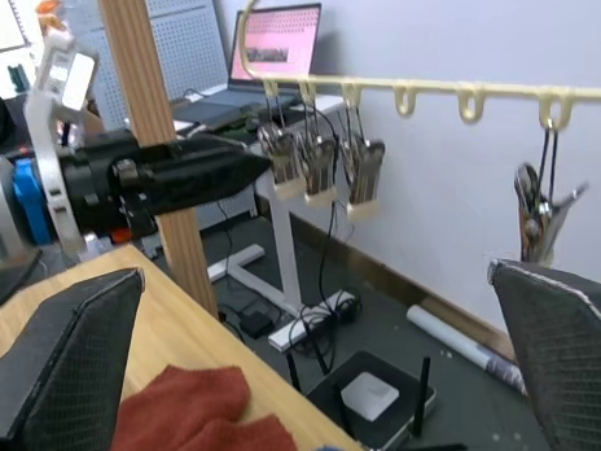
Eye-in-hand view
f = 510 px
**Report the depth difference of the spot at [312, 438] with respect to the spot at [127, 213]. Roughly is fine.**
5 inches

**Tell which is farther away: the spot at [11, 188] or the spot at [508, 307].**
the spot at [11, 188]

**What depth does the camera see the spot at [205, 188] at? Roughly is fine.**
12 inches

**distance from camera to the spot at [536, 347]? Roughly is fine.**
4 inches

**Q: distance between the spot at [127, 213] and the spot at [536, 347]? Roughly is fine.**
9 inches

**Work out how far the spot at [172, 185] is from the camera's viewpoint. Roughly is fine.**
11 inches

**If I drew a straight line from the spot at [205, 188] to the spot at [312, 438], how long would it be? Roughly is fine.**
9 inches

